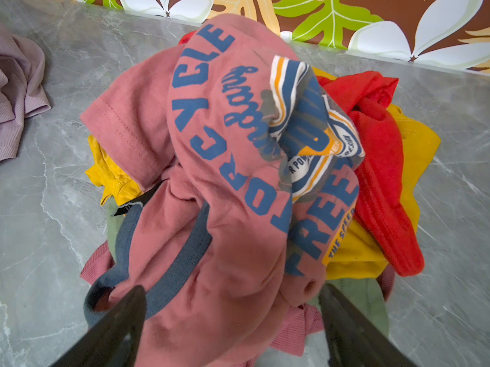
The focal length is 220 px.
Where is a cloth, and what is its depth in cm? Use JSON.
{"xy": [239, 99], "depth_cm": 11.5}
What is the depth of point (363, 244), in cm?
19.4
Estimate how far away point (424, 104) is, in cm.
33.7
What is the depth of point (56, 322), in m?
0.228
